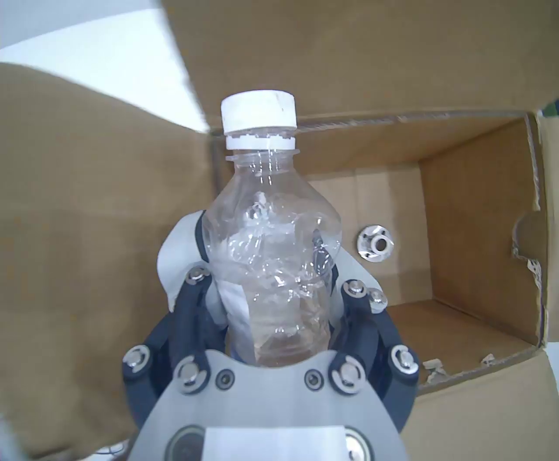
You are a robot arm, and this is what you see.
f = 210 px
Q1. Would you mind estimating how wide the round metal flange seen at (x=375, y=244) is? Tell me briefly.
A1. The true width of the round metal flange seen at (x=375, y=244) is 0.054 metres.

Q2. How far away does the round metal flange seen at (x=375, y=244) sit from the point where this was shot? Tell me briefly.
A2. The depth of the round metal flange seen at (x=375, y=244) is 0.313 metres.

